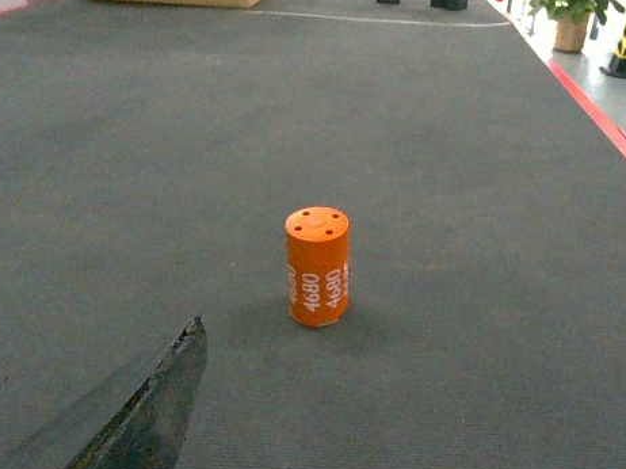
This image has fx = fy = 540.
Please, the length of the container at [319, 231]? No need to be exact. -> 8 centimetres
Find the true width of the container at [319, 231]. No need to be exact. -> 4 centimetres
